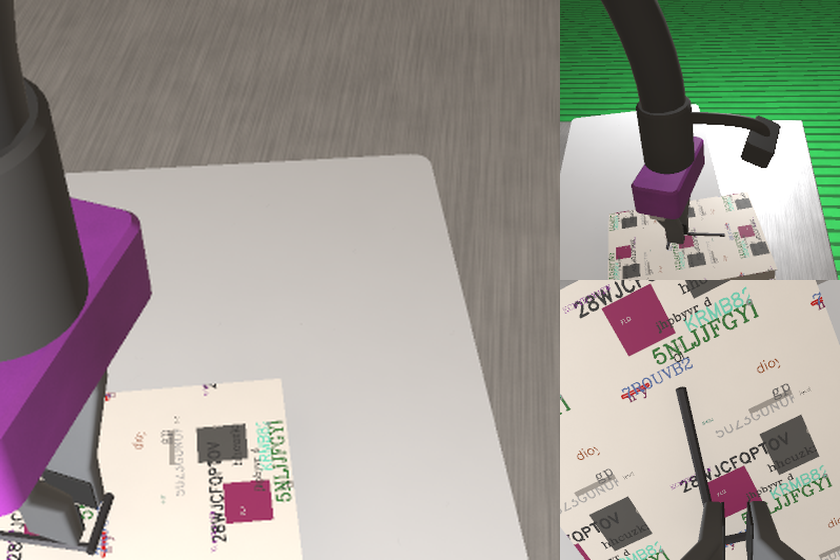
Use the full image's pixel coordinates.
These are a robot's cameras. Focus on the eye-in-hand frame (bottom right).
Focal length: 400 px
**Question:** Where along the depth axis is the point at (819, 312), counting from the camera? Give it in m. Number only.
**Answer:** 0.161

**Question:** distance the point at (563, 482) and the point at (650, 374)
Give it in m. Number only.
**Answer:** 0.065

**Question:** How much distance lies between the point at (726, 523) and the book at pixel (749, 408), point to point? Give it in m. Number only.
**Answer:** 0.059

